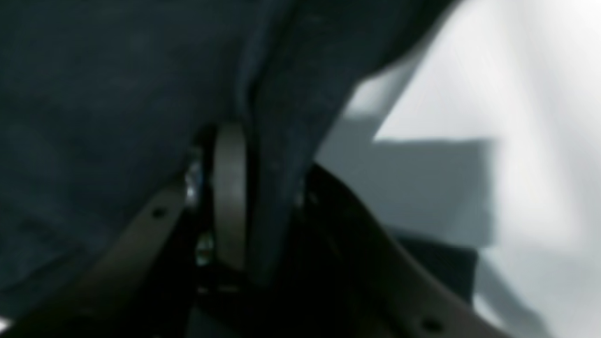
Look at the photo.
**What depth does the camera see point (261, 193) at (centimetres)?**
Its depth is about 9.7 centimetres.

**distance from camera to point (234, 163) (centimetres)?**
9.3 centimetres from the camera.

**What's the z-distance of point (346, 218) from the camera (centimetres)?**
It's 8.4 centimetres away.

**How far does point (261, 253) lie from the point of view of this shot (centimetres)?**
That's 9.8 centimetres.

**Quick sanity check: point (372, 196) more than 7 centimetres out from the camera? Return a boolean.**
True

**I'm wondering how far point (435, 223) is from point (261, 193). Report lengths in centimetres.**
Roughly 7.5 centimetres.

